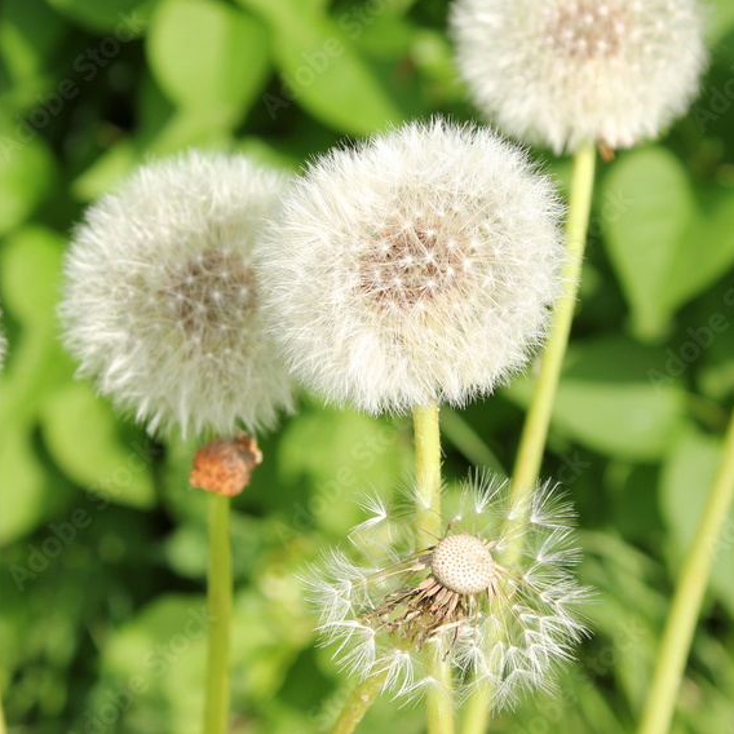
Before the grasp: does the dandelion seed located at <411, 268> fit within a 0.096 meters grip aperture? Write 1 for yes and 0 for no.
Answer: 1
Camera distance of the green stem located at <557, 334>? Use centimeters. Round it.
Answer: 23 centimeters
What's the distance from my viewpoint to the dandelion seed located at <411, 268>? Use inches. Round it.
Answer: 8 inches
